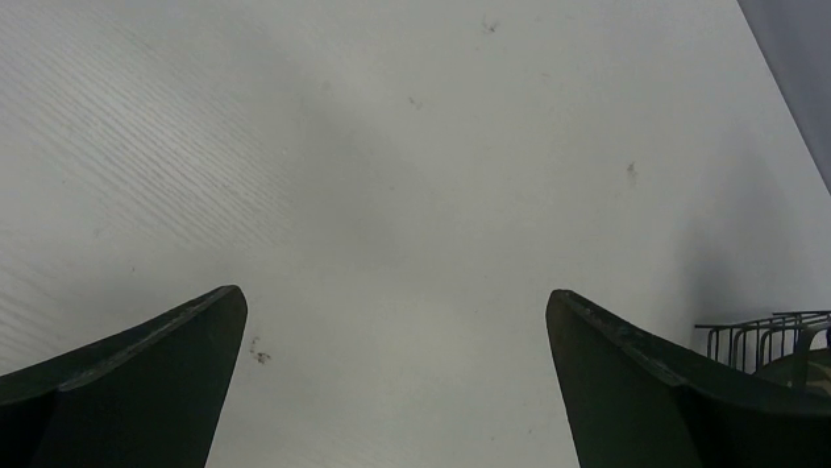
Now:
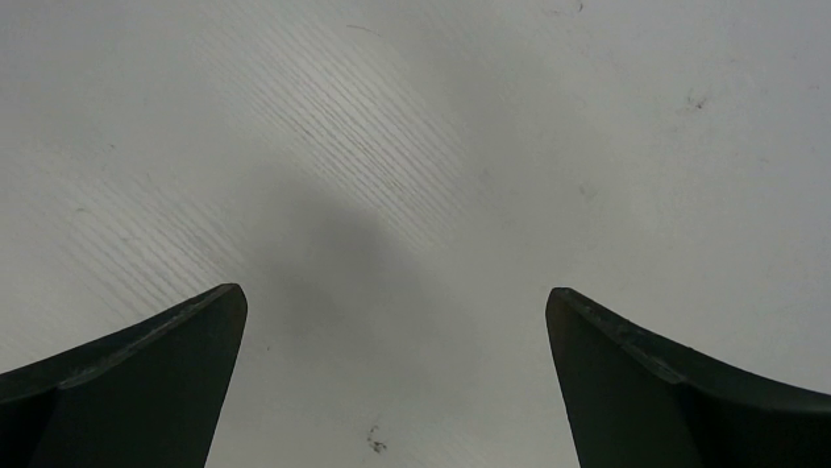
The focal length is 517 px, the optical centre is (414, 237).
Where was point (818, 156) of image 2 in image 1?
[584, 71]
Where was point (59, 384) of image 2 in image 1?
on the gripper
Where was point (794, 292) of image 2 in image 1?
[584, 181]
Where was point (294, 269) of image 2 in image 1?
[150, 185]
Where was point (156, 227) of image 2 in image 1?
out of view
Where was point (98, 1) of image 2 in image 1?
out of view
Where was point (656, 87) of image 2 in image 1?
[460, 11]
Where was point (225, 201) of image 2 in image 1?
[62, 116]
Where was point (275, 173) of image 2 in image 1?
[117, 86]
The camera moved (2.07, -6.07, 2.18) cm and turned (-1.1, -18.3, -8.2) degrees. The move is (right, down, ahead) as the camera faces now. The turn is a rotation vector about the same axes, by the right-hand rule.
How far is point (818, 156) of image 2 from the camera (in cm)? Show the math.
Same point in image 1: (584, 71)
Lens distortion: small
Corrected for the turn = (584, 71) rotated by (1.1, 18.3, 8.2) degrees = (828, 71)
Disparity in y = 71 - 156 = -85 px
Pixels from centre = 71 - 237 = -166 px
Depth = (focal length * move down - pixels from centre * move ahead) / disparity = (517 * (-6.07) - (-166) * 2.18) / (-85) = (-3138.19 - (-361.88)) / (-85) = -2776.31 / (-85) = 32.7 cm
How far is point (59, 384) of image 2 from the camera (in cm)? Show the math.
Same point in image 1: it moves with the camera, so can't triangulate
Estimated depth: about 7.4 cm
